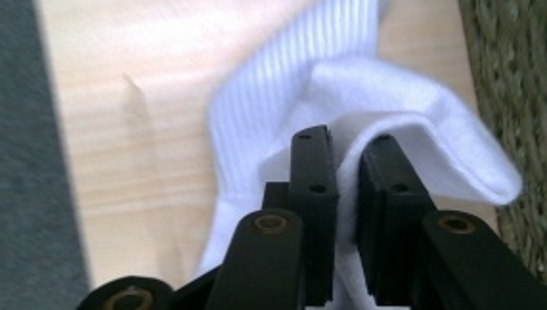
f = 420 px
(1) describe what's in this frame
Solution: A black gripper is holding a white, ribbed piece of fabric that looks like a sock, above a light wood surface with grey material on the left and a woven texture on the right.
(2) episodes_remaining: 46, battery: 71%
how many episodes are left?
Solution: 46 episodes
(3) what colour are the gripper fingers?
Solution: The gripper fingers are black.
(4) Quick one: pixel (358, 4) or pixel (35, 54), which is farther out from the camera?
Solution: pixel (35, 54)
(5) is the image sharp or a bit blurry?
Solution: a bit blurry
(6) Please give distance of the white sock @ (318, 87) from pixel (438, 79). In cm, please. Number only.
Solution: 6.4
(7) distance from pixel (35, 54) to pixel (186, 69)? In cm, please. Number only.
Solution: 76.9
